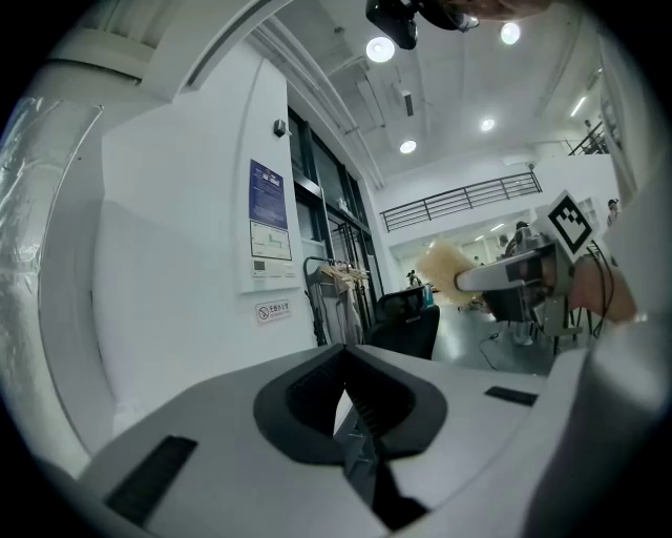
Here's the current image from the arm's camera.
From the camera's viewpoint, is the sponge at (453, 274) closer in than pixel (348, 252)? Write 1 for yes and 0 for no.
1

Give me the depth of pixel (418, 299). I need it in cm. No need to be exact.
82 cm, roughly.

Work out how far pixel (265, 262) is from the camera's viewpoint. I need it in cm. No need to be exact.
84 cm.

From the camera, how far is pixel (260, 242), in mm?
Its depth is about 837 mm.

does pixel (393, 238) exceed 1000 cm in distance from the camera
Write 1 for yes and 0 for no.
0

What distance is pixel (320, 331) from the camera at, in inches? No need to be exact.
It's roughly 43 in from the lens.

